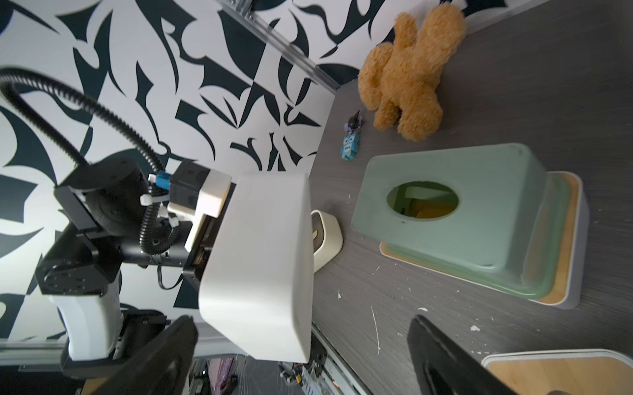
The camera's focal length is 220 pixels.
Q1. What's the camera depth reading for pixel 353,25?
A1. The distance between the lens and pixel 353,25 is 610 mm.

Q2. How far apart are pixel 277,165 and pixel 353,25 in real space, point to point?
A2. Taking depth into account, pixel 277,165 and pixel 353,25 are 467 mm apart.

Q3. Depth of pixel 159,14 from the viewer?
A3. From the look of it, pixel 159,14 is 603 mm from the camera.

Q4. i need the depth for pixel 277,165
A4. The z-distance from the camera to pixel 277,165 is 844 mm.

Q5. From this vantage point, how far off is pixel 486,193?
A5. From the lens, pixel 486,193 is about 196 mm away.

Q6. How big is the depth gap between pixel 478,83 and pixel 105,206?
A6. Compared with pixel 105,206, pixel 478,83 is farther from the lens by 205 mm.

